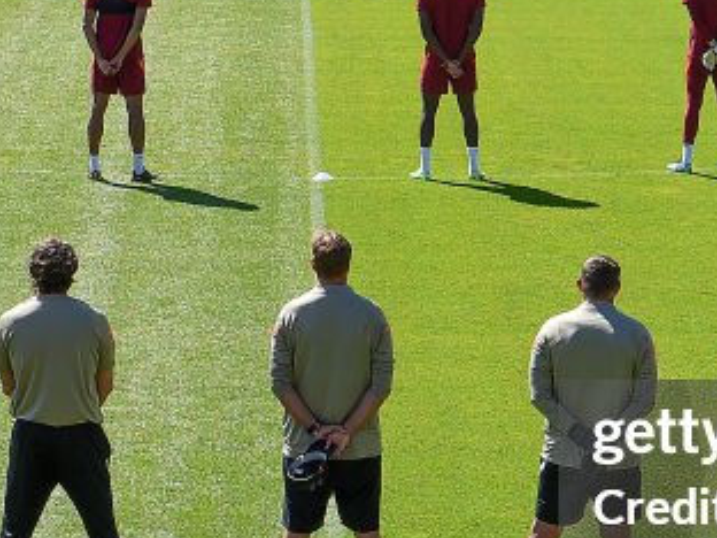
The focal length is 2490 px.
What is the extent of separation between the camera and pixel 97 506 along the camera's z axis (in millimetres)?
12068

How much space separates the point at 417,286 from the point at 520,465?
412 cm

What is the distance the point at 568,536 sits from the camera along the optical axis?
13849 mm

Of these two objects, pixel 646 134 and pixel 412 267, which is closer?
pixel 412 267

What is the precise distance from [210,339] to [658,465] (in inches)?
153

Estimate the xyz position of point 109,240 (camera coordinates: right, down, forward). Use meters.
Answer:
(-2.04, -0.24, 20.38)

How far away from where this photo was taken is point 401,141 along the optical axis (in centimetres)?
2422

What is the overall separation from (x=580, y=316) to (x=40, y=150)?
12.6 m

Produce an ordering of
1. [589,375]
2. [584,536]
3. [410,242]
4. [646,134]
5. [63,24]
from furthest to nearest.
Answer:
[63,24] → [646,134] → [410,242] → [584,536] → [589,375]

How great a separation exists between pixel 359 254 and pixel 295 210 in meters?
1.47

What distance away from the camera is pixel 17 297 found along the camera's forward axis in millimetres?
18690

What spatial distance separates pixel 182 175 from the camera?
22651mm

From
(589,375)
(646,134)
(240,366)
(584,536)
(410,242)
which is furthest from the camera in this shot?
(646,134)

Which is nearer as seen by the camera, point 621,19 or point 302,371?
point 302,371

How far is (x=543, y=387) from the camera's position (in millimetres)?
11842

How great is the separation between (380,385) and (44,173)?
37.1ft

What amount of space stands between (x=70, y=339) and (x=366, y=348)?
4.62 feet

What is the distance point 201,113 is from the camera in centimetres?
2541

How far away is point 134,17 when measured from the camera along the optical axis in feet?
72.3

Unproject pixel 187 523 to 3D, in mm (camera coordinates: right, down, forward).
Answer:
(-961, 1424, 13987)

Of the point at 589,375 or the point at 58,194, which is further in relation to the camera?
the point at 58,194

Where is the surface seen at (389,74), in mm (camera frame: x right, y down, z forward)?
(341, -2139, 27483)

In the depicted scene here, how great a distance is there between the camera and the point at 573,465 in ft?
38.9
